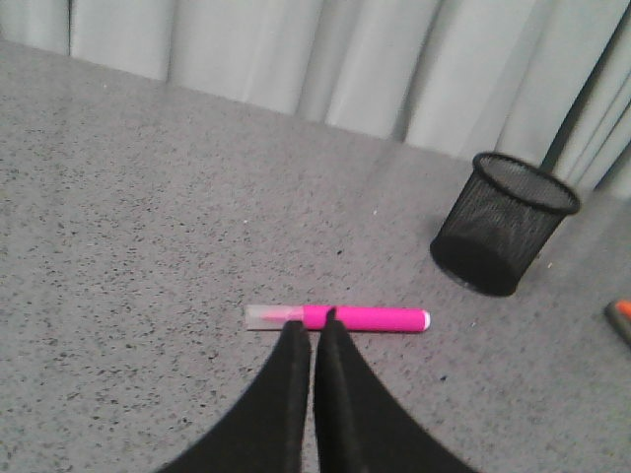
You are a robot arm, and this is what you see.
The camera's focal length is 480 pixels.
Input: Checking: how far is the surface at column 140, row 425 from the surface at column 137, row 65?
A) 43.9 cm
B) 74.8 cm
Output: A)
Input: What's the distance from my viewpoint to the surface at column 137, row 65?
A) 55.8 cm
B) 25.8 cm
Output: A)
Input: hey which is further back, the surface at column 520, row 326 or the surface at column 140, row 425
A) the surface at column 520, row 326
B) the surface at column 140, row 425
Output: A)
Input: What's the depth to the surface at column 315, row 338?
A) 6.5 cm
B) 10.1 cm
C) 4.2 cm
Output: B)
